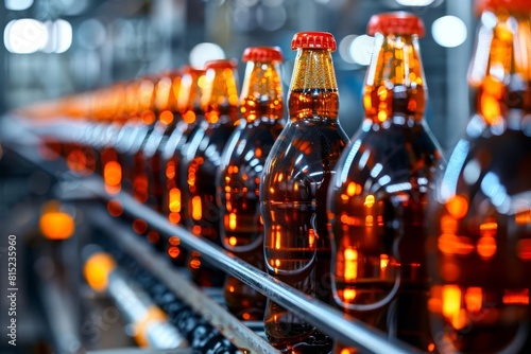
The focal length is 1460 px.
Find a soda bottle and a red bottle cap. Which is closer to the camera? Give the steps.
Soda bottle: at (249, 172), depth ≈ 108.1 cm
Red bottle cap: at (395, 23), depth ≈ 87.5 cm
Comparison: 87.5 < 108.1
Closer to the camera: red bottle cap
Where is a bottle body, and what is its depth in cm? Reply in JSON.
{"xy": [209, 163], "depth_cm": 122.9}
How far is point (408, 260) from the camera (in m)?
0.840
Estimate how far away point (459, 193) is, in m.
0.743
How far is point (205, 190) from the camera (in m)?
1.230
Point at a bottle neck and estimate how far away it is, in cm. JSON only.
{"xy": [395, 81], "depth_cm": 88.6}
